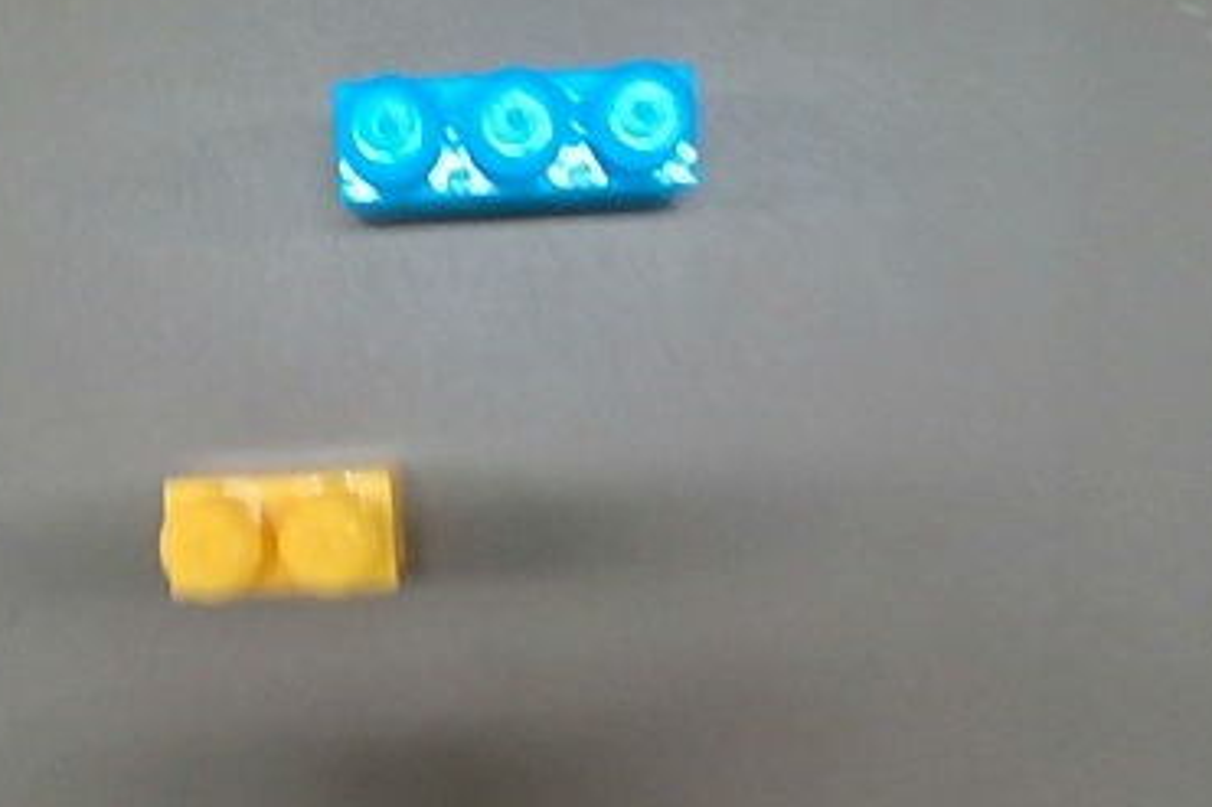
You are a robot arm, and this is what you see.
### To move the blue three-stud brick near (x=514, y=138) onto the spot where the yellow block near (x=246, y=537) is, which way and how far in camera left/right, up/down and forward/back? Round it.
7 cm left; 10 cm down; 2 cm forward

### Does the yellow block near (x=246, y=537) measure more than 5 cm in width?
no

